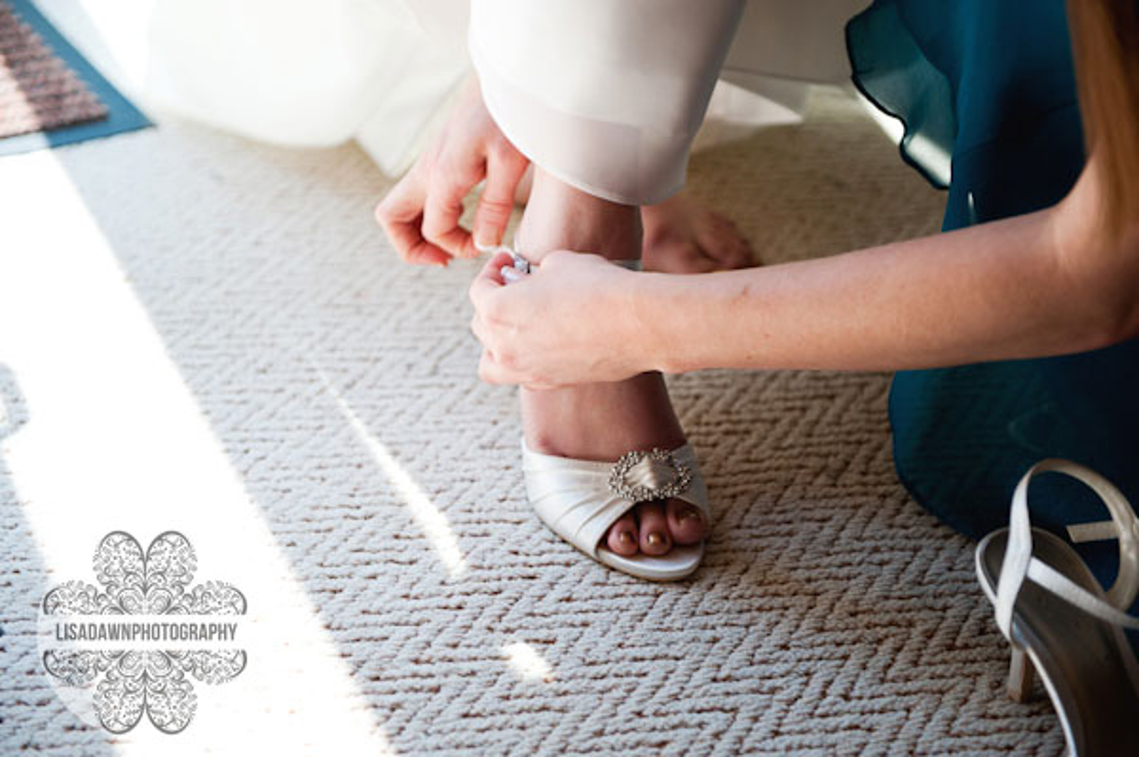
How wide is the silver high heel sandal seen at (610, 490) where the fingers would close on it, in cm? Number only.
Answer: 8.3
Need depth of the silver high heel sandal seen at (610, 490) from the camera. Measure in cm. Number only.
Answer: 88.5
